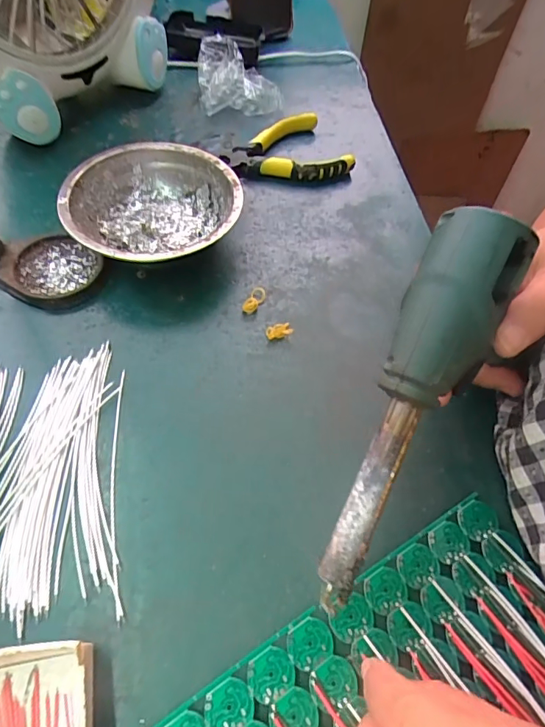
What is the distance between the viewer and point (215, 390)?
300 mm

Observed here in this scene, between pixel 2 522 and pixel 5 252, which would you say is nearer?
pixel 2 522

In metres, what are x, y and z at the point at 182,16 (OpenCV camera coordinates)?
(-0.093, -0.355, 0.465)

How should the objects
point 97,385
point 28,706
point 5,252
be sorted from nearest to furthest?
point 28,706 → point 97,385 → point 5,252

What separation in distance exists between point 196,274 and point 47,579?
21.7 centimetres

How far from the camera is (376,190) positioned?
0.404 metres

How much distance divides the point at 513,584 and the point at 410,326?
14.9 cm

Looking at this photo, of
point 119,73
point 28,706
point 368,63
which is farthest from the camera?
point 368,63

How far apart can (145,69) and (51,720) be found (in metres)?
0.485

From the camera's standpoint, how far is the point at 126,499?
0.258 m

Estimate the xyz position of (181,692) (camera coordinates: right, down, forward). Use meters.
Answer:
(-0.042, 0.151, 0.212)

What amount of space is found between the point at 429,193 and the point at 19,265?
784 millimetres

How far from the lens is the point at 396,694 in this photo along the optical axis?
168mm

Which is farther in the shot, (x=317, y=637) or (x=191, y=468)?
(x=191, y=468)

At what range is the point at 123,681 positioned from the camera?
213 mm

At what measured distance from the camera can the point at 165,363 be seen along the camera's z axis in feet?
1.009

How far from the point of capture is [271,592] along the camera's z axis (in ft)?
0.776

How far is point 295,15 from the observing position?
0.473 m

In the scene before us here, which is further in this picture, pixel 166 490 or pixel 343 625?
pixel 166 490

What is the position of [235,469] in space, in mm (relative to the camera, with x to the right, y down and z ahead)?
(-22, 63, 272)

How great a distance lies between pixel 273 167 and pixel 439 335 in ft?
0.891

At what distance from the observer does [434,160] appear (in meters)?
0.819

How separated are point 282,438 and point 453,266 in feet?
0.476
